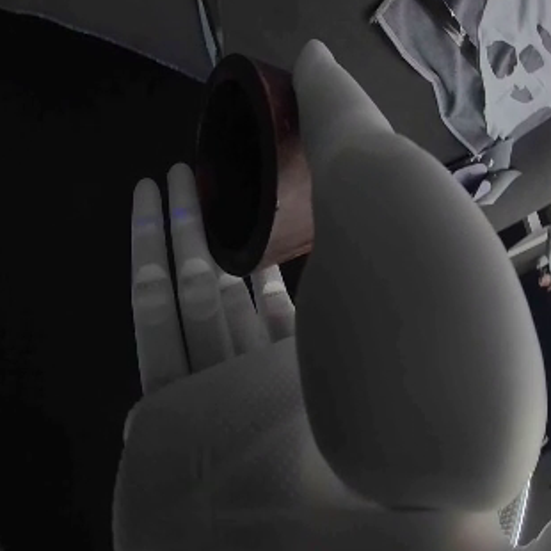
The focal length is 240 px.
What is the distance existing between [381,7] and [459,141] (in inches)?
9.17

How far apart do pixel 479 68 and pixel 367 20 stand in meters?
0.146

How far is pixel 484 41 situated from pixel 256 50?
0.803 feet

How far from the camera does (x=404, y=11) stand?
0.444ft

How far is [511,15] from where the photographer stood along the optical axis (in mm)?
96

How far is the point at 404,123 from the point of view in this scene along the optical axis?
0.256m

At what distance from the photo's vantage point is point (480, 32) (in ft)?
0.412

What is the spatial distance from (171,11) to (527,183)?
697 millimetres

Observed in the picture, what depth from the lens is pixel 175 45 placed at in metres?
0.184

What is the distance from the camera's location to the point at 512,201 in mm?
397

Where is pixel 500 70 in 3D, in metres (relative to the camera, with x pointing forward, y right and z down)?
(0.149, 0.255, -0.183)

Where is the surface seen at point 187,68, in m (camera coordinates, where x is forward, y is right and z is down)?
(0.208, -0.101, -0.168)

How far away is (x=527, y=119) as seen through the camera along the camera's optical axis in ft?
0.637

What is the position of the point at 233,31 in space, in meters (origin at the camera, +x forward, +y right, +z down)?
(0.175, -0.048, -0.178)

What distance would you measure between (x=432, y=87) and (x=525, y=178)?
379 mm

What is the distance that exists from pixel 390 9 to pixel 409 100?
11.0 centimetres

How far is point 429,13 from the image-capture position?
129mm

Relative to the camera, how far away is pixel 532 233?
87.4 centimetres
